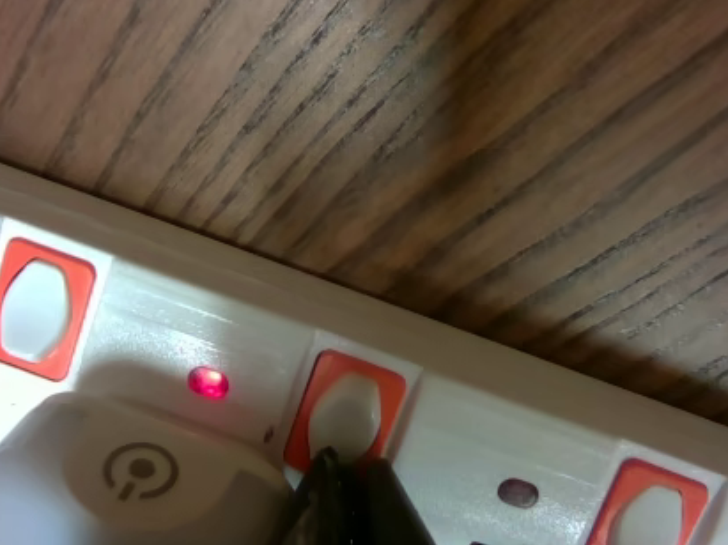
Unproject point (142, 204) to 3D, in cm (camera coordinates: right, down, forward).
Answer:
(-4.1, -1.3, 10.7)

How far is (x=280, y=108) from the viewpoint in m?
0.10

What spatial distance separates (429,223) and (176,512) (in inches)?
2.36

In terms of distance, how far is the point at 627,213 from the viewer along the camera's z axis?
0.10 metres

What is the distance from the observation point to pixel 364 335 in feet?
0.31

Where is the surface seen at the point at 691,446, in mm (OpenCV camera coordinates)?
(56, 30, 97)

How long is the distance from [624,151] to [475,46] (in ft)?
0.10

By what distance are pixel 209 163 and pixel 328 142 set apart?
2.2cm

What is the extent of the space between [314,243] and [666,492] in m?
0.07

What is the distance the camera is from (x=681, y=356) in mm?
105

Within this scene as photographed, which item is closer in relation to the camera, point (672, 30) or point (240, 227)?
point (672, 30)

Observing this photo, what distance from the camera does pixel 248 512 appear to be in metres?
0.08

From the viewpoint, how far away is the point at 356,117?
95mm

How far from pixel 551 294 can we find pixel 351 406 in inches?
1.62

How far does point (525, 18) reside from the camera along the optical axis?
3.36 inches

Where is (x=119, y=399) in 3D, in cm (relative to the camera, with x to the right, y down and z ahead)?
(-4.1, 2.1, 9.5)

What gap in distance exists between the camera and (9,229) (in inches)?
3.55

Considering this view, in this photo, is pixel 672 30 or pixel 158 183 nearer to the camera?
pixel 672 30

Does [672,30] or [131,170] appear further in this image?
[131,170]

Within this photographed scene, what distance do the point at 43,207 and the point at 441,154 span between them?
6.7 centimetres

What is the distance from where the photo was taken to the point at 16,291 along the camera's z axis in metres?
0.09
